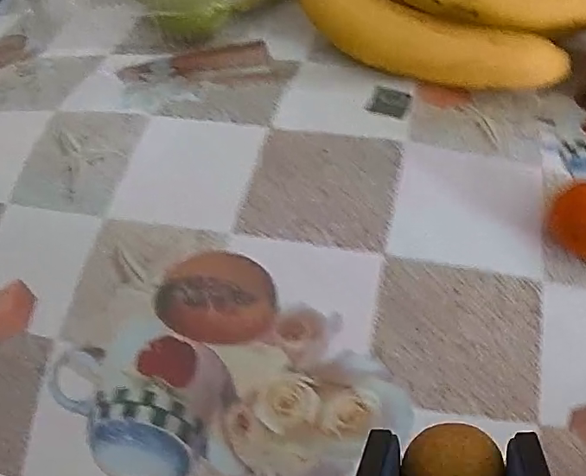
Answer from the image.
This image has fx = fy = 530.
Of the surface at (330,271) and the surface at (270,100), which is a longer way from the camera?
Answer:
The surface at (270,100).
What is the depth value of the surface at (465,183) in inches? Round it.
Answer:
9 inches.
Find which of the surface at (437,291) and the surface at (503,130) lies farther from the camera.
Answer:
The surface at (503,130).
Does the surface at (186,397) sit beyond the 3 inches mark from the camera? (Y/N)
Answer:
Y.
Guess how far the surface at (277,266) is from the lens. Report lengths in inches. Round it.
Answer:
9 inches.
